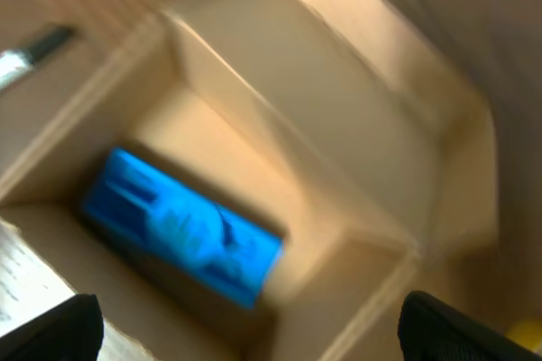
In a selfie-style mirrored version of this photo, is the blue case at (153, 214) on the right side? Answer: Yes
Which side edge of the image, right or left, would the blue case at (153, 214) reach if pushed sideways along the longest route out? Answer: Right
